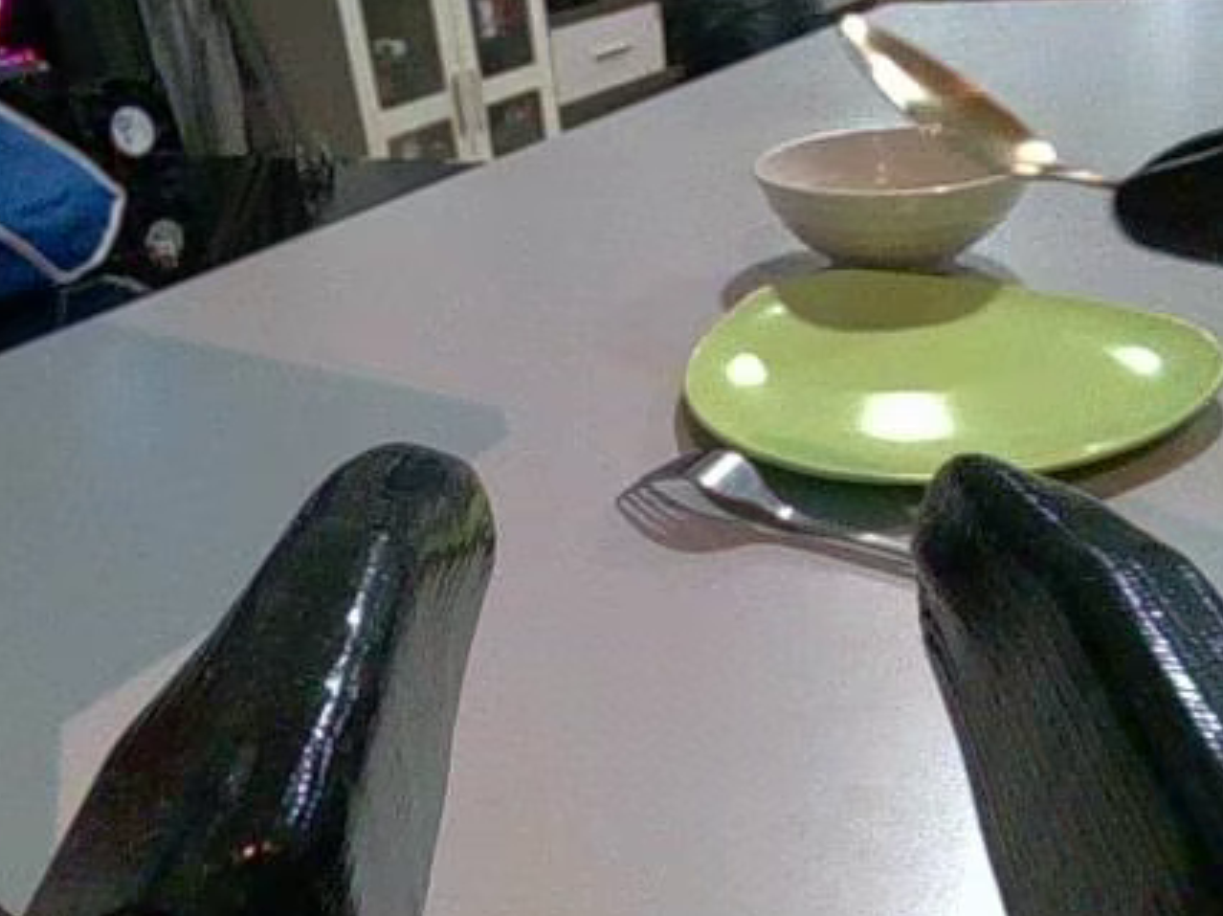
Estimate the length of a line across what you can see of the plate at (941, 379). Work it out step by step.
Real size ≈ 21.2 cm
Endpoints: (690, 366), (1212, 395)
Size in the image = √((1212 - 690)² + (395 - 366)²) = 523 px
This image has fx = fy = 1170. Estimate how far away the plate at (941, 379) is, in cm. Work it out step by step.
Depth = focal length × real size / size in the image = 1170 × 21.2 / 523 = 47.4 cm
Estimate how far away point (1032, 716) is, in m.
0.078
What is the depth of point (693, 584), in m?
0.393
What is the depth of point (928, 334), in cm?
54.0
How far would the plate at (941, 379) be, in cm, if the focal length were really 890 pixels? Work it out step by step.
Depth = focal length × real size / size in the image = 890 × 21.2 / 523 = 36.1 cm
